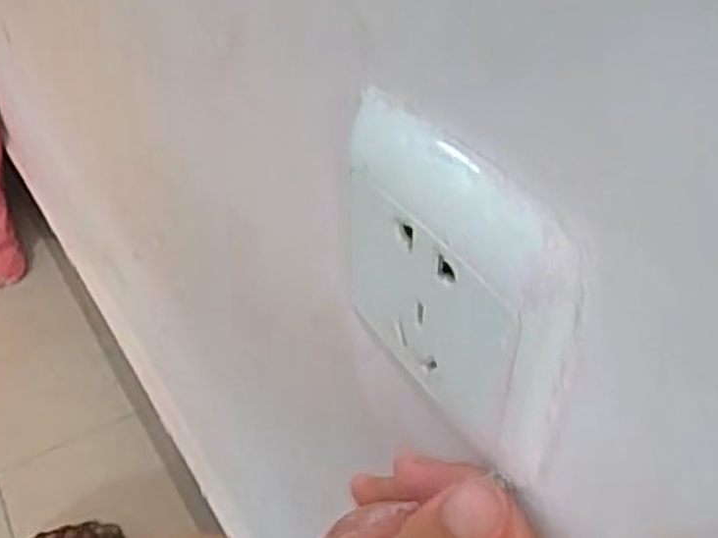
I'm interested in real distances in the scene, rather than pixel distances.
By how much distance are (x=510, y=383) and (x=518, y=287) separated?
2.7 centimetres

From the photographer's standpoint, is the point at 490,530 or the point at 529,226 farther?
the point at 490,530

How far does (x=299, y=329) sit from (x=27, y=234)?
2.942 feet

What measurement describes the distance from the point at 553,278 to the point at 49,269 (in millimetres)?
981

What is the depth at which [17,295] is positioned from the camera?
100.1 cm

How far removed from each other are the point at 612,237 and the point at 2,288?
30.98 inches

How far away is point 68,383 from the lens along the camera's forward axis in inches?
35.01

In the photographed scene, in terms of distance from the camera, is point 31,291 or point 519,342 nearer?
point 519,342

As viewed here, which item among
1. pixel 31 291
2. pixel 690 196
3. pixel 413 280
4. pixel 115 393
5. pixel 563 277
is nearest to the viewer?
pixel 563 277

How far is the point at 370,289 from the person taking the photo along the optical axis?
0.23 m

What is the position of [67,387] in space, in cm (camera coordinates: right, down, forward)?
(-33.7, 13.7, 88.5)

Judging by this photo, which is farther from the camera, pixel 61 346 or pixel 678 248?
pixel 61 346

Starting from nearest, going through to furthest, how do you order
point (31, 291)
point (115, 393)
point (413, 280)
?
point (413, 280) → point (115, 393) → point (31, 291)

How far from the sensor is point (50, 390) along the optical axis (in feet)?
2.90

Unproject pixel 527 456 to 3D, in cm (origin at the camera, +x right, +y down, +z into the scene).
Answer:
(4.3, 4.7, 19.9)

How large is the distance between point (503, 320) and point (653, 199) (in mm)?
414

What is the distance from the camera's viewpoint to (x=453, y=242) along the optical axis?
0.611 ft

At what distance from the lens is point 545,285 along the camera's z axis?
0.17m

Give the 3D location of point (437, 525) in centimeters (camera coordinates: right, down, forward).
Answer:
(2.0, 6.5, 19.7)

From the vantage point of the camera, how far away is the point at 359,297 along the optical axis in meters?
0.24

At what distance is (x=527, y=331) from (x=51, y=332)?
0.89 m

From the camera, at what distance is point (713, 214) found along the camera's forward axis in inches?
21.16

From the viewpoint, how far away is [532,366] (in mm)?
178
